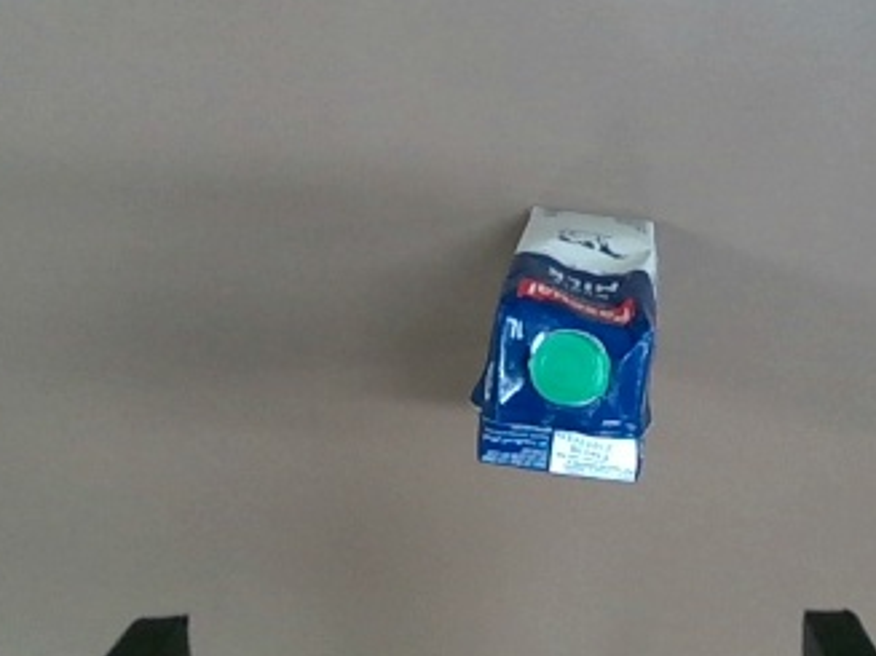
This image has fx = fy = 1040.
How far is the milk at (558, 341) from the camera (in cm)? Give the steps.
Actual size ≈ 7.1 cm
Edges: (493, 333), (653, 353)
Apparent size = √((653 − 493)² + (353 − 333)²) = 161 px
Depth = focal length × actual size ÷ apparent size = 1040 × 7.1 ÷ 161 = 45.9 cm
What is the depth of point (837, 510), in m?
0.671
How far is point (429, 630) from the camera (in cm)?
69.9
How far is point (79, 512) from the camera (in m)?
0.689
